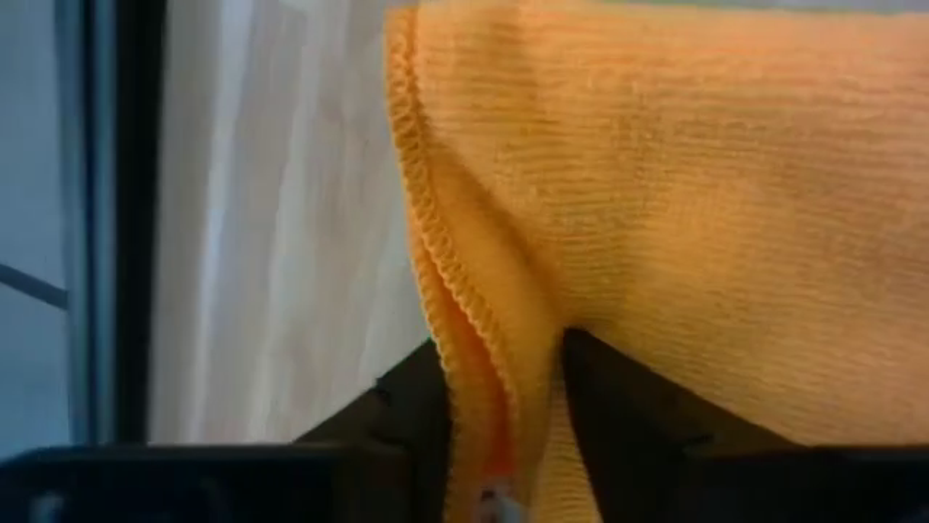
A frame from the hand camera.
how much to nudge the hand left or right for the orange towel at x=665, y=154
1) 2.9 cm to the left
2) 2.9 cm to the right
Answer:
2) 2.9 cm to the right
